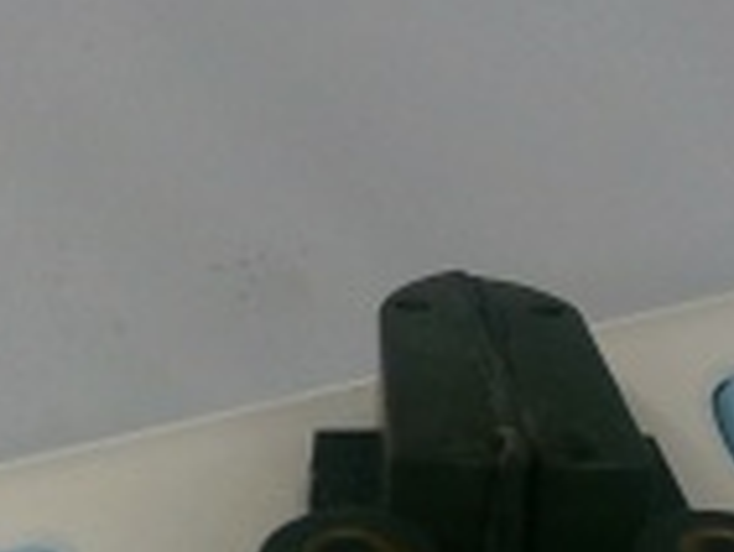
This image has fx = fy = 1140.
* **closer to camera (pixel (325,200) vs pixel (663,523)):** pixel (663,523)
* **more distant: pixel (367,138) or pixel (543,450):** pixel (367,138)
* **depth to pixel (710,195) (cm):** 16.4
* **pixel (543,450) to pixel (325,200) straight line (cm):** 8.9
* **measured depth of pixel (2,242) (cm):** 15.4
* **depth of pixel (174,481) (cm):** 10.8
